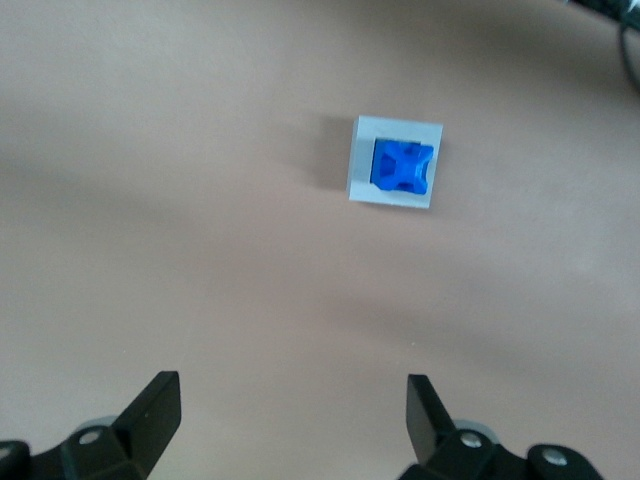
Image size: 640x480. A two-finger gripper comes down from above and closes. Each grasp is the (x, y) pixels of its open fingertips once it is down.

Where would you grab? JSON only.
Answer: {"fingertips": [[402, 209], [408, 120]]}

